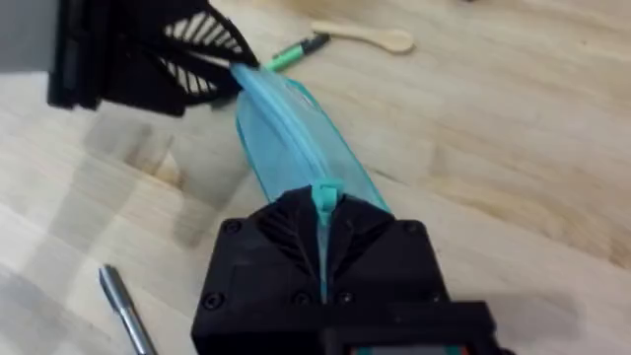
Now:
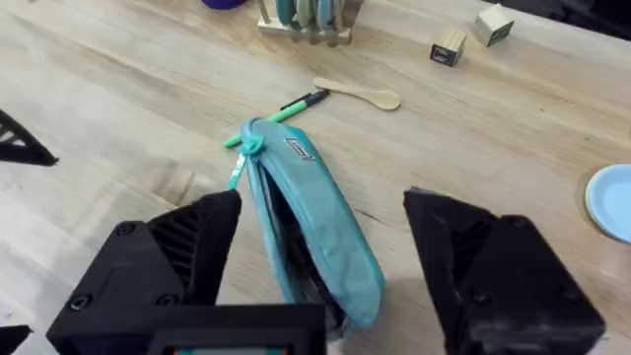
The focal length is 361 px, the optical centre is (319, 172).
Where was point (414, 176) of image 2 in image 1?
[437, 126]
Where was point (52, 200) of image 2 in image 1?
[2, 177]
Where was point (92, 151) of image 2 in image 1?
[51, 118]
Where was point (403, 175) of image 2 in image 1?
[424, 125]
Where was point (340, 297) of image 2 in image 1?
hidden
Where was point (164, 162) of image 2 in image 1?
[135, 126]
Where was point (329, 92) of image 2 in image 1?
[329, 37]
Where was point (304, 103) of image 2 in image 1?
[300, 50]
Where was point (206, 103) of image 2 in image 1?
hidden
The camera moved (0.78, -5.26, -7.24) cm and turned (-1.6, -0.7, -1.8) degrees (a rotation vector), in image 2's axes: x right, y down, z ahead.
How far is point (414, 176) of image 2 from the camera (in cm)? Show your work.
In image 1: (437, 126)
Lens distortion: small
Without the rotation = (437, 126) rotated by (1.6, 0.7, 1.8) degrees = (444, 119)
Shift in y = 119 − 176 = -57 px
Pixels from centre = 119 − 172 = -53 px
Depth = (focal length × move down − pixels from centre × move ahead) / shift = (361 × (-5.26) − (-53) × (-7.24)) / (-57) = (-1898.86 − 383.72) / (-57) = -2282.58 / (-57) = 40.0 cm
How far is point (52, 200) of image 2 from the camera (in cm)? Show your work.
In image 1: (2, 177)
Lens distortion: small
Without the rotation = (2, 177) rotated by (1.6, 0.7, 1.8) degrees = (10, 157)
Shift in y = 157 − 200 = -43 px
Pixels from centre = 157 − 172 = -15 px
Depth = (focal length × move down − pixels from centre × move ahead) / shift = (361 × (-5.26) − (-15) × (-7.24)) / (-43) = (-1898.86 − 108.6) / (-43) = -2007.46 / (-43) = 46.7 cm
